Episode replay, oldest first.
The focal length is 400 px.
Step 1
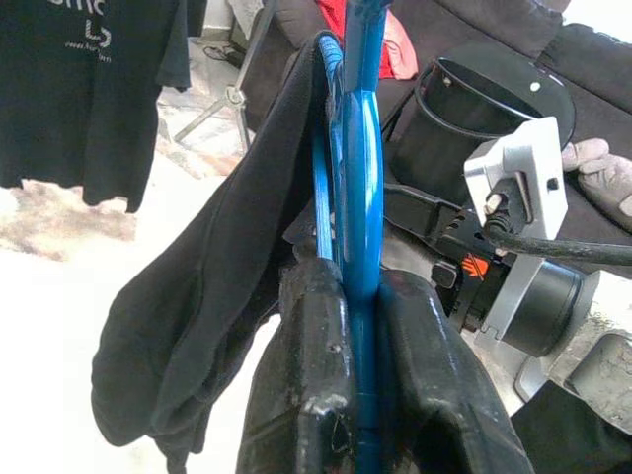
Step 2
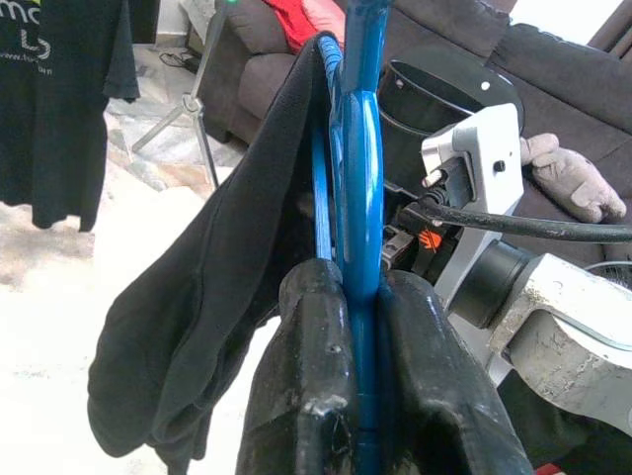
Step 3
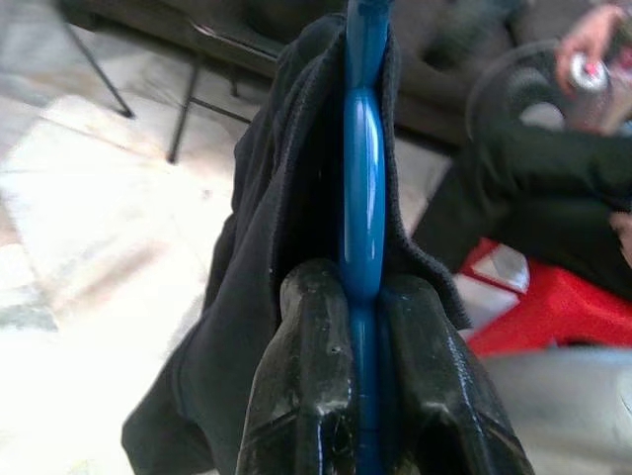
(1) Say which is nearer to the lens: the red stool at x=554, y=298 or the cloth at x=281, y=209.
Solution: cloth
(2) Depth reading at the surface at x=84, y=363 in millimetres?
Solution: 746
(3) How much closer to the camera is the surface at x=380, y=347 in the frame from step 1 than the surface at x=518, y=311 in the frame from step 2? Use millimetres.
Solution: 112
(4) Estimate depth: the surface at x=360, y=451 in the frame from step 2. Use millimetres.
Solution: 71
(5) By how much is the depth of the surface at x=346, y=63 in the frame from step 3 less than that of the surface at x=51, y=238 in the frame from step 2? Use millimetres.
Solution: 855
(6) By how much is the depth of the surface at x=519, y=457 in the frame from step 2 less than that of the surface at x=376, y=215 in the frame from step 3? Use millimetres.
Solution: 29
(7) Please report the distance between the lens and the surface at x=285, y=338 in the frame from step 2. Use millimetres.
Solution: 66
